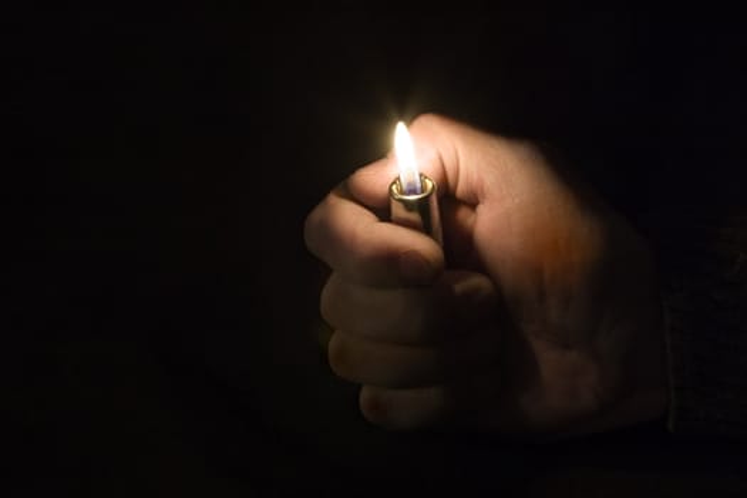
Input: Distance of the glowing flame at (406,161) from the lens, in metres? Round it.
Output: It's roughly 0.32 m from the lens.
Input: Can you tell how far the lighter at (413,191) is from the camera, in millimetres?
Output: Its depth is about 324 mm.
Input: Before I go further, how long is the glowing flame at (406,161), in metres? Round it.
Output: I'd guess 0.02 m.
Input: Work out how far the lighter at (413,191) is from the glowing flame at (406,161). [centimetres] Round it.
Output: approx 1 cm
